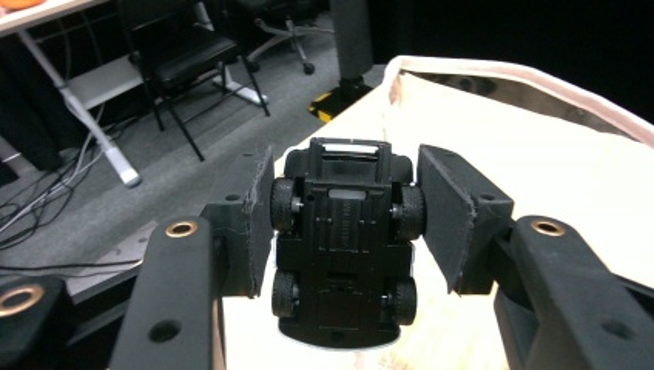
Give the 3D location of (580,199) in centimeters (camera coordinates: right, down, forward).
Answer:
(29.5, 1.7, 38.7)

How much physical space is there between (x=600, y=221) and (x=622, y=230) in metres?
0.020

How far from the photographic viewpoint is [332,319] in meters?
0.113

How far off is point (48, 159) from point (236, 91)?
1027mm

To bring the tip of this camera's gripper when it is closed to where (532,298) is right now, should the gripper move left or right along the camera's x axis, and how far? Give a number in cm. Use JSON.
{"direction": "right", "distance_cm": 3.4}

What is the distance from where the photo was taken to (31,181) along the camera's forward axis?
168.9 cm

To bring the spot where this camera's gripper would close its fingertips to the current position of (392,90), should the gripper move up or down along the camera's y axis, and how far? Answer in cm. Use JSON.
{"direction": "up", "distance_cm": 6.8}

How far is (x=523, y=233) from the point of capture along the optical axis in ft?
0.235

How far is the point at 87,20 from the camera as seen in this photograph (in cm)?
162.3

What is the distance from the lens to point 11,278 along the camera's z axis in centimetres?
128.6

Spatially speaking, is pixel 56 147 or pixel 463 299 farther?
pixel 56 147

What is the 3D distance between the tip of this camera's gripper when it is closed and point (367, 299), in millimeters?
44

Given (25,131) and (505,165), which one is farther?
(25,131)

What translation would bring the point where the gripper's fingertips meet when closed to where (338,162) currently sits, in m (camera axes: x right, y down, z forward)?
(-0.001, -0.003, 0.004)

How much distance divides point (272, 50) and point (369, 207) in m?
2.470

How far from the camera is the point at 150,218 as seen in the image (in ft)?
4.609

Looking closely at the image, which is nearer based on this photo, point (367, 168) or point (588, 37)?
point (367, 168)

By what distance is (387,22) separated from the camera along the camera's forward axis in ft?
4.644

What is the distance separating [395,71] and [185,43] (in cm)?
159.3

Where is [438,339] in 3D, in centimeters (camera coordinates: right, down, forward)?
(10.1, 14.0, 30.1)

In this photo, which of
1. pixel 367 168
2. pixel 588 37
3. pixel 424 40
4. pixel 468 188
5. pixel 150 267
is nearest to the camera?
pixel 150 267

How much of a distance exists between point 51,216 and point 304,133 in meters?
1.207

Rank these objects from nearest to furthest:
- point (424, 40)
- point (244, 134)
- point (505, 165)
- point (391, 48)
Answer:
point (505, 165) < point (424, 40) < point (391, 48) < point (244, 134)

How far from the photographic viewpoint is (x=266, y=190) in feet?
0.323

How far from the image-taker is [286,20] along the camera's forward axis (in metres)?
2.097

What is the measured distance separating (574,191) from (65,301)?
1.570 ft

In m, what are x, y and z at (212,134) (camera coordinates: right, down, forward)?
(-0.603, -0.263, 1.751)
